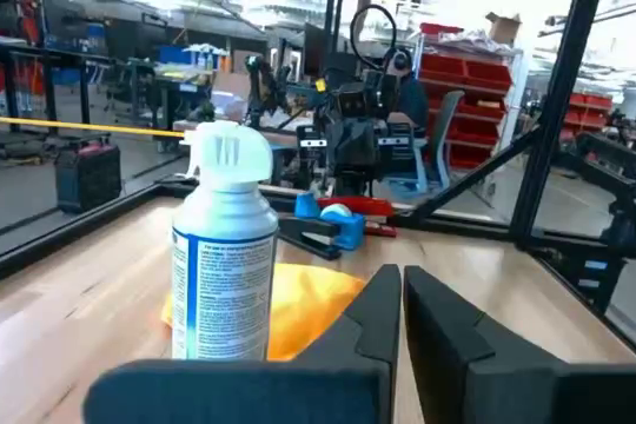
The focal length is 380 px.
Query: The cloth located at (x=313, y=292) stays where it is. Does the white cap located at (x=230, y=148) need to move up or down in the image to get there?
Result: Down
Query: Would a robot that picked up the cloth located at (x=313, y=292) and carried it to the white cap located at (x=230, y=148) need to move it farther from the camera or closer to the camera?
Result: Closer
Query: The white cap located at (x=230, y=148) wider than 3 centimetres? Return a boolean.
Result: True
